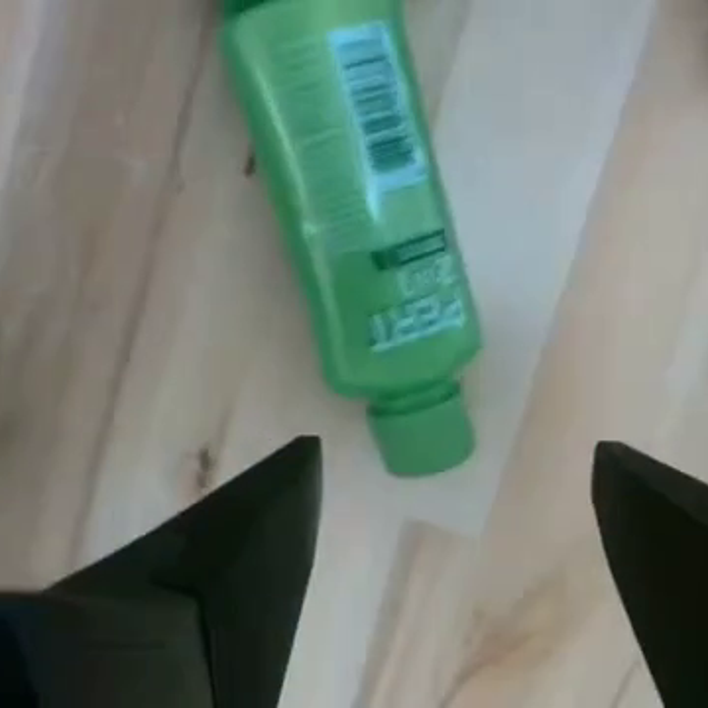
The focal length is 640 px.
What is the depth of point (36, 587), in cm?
15.2
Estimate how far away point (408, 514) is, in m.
0.16
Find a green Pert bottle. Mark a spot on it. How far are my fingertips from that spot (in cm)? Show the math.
Where the fingertips would meet: pixel (460, 466), depth: about 10.9 cm
Green Pert bottle: pixel (315, 50), depth: about 11.9 cm
Ahead = object depth - fingertip depth = 11.9 - 10.9 = 1.0 cm
Right of the fingertips: about -2.6 cm
Down from the fingertips: about -7.6 cm
Total distance = sqrt(ahead^2 + right^2 + down^2) = sqrt(1.0^2 + (-2.6)^2 + (-7.6)^2) = 8.1 cm
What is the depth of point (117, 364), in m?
0.15
